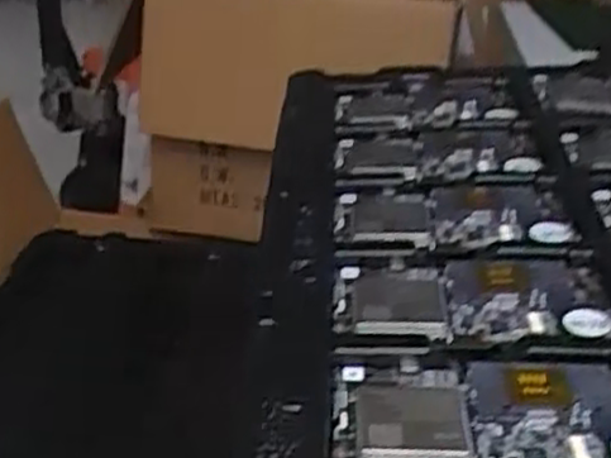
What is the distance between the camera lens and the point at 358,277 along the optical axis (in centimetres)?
45.3

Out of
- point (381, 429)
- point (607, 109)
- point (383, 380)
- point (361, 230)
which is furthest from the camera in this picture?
point (607, 109)

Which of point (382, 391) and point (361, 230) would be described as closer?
point (382, 391)

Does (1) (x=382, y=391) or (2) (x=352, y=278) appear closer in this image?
(1) (x=382, y=391)

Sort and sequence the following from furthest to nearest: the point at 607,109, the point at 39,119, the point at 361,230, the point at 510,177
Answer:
1. the point at 39,119
2. the point at 607,109
3. the point at 510,177
4. the point at 361,230

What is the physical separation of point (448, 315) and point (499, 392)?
0.061 m

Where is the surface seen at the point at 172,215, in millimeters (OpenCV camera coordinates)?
(-184, -18, 1264)

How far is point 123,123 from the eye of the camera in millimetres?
2031

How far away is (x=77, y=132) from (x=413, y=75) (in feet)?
4.784

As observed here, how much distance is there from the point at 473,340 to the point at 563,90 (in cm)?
30.6

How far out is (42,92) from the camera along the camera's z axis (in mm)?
2031

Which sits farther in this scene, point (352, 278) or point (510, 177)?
point (510, 177)

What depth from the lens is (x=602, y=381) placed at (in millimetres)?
372

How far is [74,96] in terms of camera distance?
195.7 cm

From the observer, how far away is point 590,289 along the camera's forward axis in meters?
0.439

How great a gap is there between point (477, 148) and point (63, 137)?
1.633 metres

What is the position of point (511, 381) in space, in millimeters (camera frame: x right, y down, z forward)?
(83, 62, 372)

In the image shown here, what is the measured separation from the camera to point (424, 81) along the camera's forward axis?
0.699 meters

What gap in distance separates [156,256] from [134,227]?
7.1 centimetres

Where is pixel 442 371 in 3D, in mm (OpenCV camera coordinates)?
(57, 59, 381)

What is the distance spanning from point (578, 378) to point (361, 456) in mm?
100

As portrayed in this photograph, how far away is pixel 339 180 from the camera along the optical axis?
1.771 feet

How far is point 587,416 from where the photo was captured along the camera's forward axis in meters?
0.353
